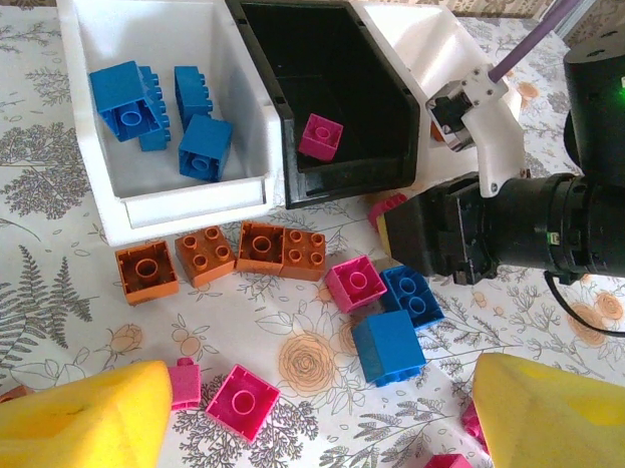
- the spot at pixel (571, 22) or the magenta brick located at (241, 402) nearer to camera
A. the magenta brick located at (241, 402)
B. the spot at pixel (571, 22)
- A.
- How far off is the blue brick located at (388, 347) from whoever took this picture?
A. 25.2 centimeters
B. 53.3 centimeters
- A.
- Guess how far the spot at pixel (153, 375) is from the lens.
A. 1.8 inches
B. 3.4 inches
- B.
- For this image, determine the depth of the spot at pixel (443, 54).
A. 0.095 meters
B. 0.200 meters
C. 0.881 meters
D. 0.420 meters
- D.
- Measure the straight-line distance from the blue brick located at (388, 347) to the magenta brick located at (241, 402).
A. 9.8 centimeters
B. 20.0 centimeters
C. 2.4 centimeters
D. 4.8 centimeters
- A.
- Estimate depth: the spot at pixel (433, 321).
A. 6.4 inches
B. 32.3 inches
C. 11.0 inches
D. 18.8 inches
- C.
